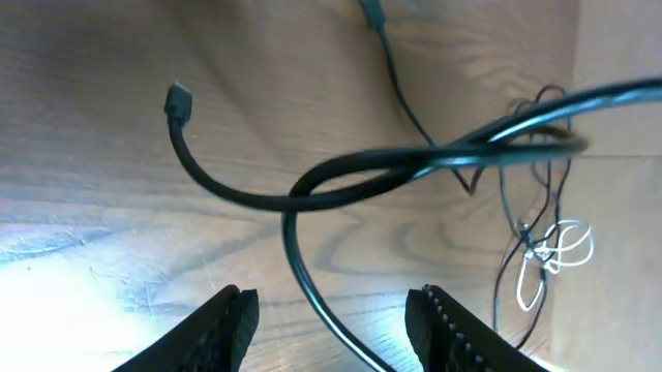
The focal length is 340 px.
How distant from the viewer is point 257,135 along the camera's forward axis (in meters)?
0.247

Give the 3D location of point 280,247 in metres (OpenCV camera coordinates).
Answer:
(-0.042, 0.048, 0.267)

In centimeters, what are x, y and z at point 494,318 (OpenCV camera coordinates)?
(24.5, 20.1, 50.5)

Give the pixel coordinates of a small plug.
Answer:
(178, 101)

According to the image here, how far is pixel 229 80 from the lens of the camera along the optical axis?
0.231 metres

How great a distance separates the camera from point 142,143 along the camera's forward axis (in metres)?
0.202

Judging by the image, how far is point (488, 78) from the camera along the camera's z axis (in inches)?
17.49

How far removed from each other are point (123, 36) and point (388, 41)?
0.225 m

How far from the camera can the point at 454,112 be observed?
40.1cm

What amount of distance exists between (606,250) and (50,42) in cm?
79.2

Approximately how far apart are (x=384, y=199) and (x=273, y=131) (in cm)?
13.7

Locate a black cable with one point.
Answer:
(240, 196)

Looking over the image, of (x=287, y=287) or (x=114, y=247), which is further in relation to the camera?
(x=287, y=287)

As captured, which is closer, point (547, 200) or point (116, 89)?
point (116, 89)

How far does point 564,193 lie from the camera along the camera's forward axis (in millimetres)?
652

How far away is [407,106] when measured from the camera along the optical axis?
13.54 inches

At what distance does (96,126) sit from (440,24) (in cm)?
34.5

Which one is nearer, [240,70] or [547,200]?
[240,70]

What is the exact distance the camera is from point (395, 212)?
1.141 ft
